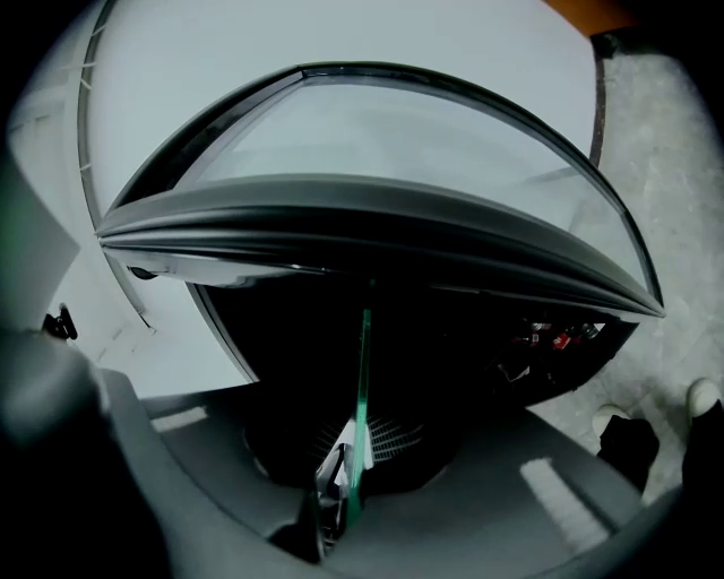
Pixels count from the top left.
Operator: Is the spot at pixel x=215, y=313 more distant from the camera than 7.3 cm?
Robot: Yes
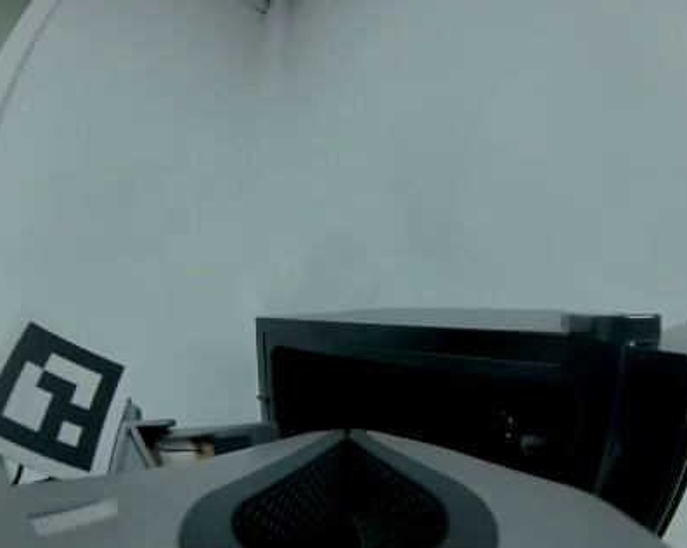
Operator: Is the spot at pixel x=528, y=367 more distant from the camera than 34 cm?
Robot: No
